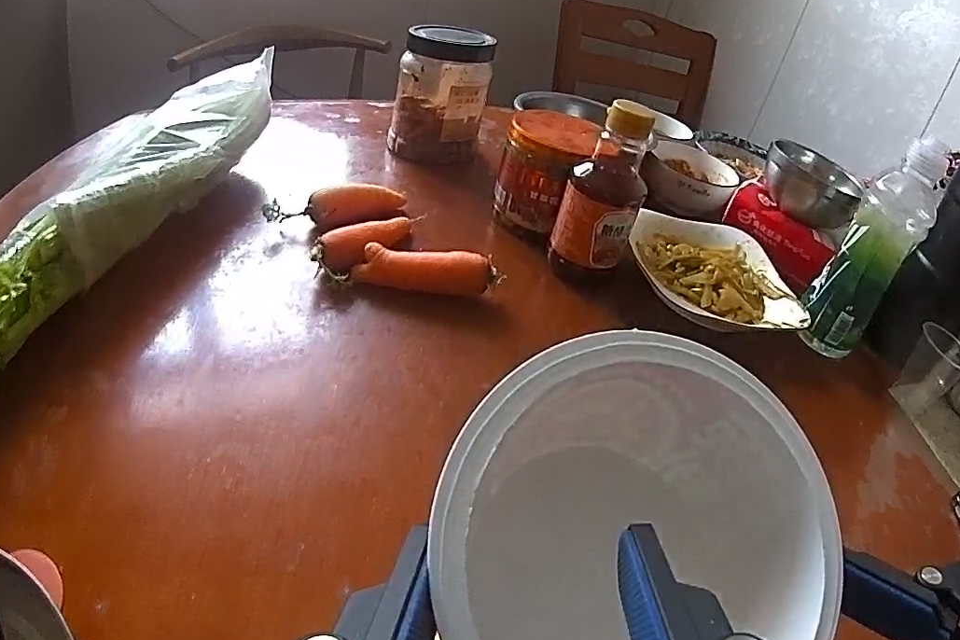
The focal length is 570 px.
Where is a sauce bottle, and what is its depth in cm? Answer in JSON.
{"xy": [607, 193], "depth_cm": 41.0}
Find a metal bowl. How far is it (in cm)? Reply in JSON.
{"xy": [810, 188], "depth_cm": 50.1}
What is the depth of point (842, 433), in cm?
42.4
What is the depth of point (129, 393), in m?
0.28
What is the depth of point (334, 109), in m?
0.62
